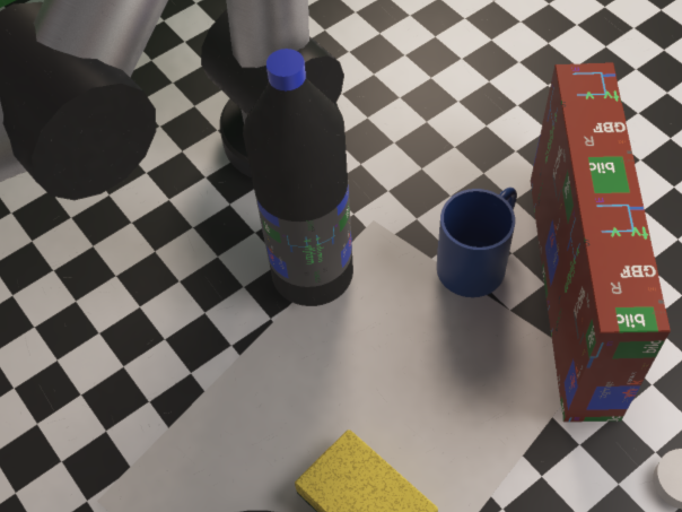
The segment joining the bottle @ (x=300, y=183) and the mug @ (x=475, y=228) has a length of 263 mm.
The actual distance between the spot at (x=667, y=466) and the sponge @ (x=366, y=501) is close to 279 mm.
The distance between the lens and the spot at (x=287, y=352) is 947 mm.
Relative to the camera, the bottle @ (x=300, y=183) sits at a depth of 798 mm.
